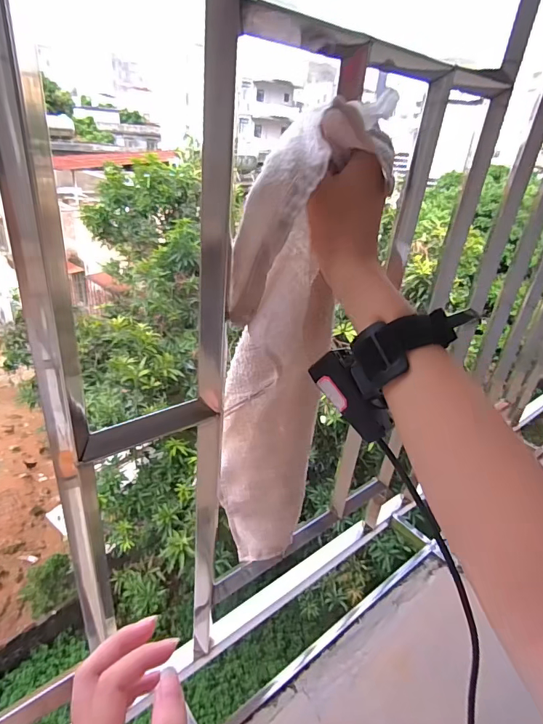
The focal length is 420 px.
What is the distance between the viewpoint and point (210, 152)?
0.788ft

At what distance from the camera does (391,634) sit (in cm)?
53.4

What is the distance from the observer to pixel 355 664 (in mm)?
502

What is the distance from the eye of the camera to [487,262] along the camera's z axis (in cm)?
54.1

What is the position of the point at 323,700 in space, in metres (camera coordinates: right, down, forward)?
(0.056, 0.370, 0.466)

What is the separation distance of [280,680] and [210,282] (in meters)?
0.47

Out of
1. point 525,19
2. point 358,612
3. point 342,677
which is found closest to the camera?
point 525,19

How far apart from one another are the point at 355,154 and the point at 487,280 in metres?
0.35

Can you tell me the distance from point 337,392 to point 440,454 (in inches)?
3.32

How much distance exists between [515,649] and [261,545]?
0.31 meters

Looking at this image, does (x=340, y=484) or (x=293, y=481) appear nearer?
(x=293, y=481)

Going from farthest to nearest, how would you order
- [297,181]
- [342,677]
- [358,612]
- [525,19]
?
1. [358,612]
2. [342,677]
3. [525,19]
4. [297,181]

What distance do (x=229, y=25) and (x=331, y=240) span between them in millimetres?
129

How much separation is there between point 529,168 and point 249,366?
1.347 ft

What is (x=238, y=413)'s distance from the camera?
39.4 cm

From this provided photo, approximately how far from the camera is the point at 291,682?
48.0 centimetres

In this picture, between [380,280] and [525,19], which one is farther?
[525,19]

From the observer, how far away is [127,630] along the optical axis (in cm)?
24.9

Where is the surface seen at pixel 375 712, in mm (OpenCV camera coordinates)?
(111, 378, 464)

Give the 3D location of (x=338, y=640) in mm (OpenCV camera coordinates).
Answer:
(82, 345, 528)

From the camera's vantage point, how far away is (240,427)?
40.2 centimetres

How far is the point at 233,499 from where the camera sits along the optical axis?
0.46 meters

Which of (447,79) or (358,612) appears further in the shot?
(358,612)
